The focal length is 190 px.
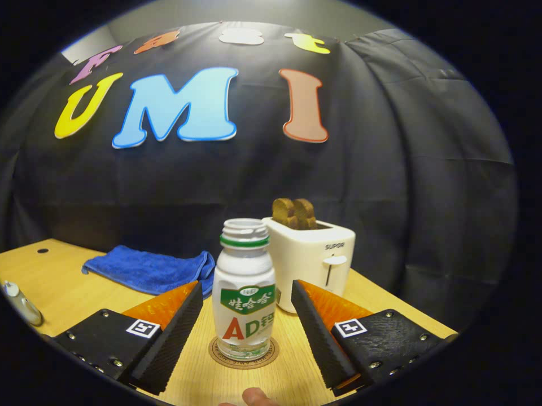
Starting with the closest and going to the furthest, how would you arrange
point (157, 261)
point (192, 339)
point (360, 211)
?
point (192, 339), point (157, 261), point (360, 211)

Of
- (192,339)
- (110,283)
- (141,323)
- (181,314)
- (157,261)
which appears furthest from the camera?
(157,261)

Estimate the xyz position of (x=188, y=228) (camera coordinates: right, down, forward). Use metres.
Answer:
(-0.202, 0.072, 0.405)

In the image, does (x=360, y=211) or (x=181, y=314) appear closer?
(x=181, y=314)

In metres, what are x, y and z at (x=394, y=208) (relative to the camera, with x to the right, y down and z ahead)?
(0.384, 0.015, 0.462)

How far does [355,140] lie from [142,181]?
0.628 metres

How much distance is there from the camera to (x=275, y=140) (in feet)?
1.431

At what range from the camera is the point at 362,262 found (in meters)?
0.505

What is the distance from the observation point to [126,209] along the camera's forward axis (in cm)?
35.5

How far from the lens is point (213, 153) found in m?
0.394

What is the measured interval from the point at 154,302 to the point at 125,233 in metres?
0.426

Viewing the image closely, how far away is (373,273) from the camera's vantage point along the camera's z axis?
0.488m

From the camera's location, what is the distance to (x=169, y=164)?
36.8 cm

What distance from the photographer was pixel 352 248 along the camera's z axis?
0.250 m

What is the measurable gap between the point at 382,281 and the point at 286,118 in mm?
650

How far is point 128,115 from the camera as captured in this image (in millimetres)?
314

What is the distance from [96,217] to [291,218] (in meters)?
0.531

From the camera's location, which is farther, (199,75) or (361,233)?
(361,233)

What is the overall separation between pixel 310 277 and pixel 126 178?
1.552 feet

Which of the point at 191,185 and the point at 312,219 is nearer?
the point at 312,219

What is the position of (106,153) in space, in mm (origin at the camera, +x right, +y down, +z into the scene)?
(-431, -159, 313)

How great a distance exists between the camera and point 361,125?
1.612 ft

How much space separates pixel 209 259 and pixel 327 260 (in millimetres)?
285
